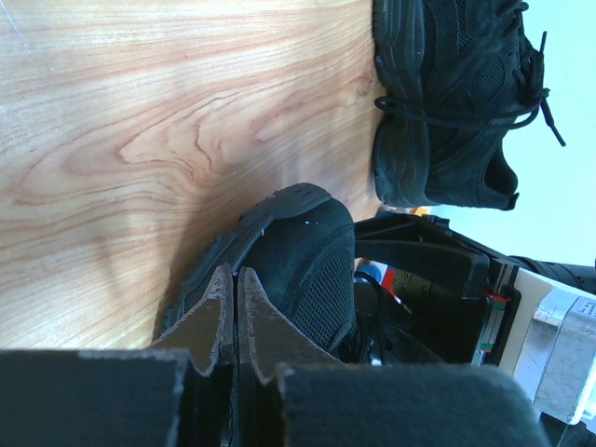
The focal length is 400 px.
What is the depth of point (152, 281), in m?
0.182
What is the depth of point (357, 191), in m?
0.365
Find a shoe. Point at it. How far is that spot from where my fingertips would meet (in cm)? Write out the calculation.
Where the fingertips would meet: pixel (236, 274), depth ≈ 14.9 cm
Shoe: pixel (458, 60), depth ≈ 26.5 cm
Forward = object depth - fingertip depth = 26.5 - 14.9 = 11.6 cm
Right of the fingertips ≈ 14.7 cm
Down from the fingertips ≈ -12.8 cm
Straight-line distance = sqrt(forward^2 + right^2 + down^2) = sqrt(11.6^2 + 14.7^2 + (-12.8)^2) = 22.7 cm
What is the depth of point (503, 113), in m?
0.282
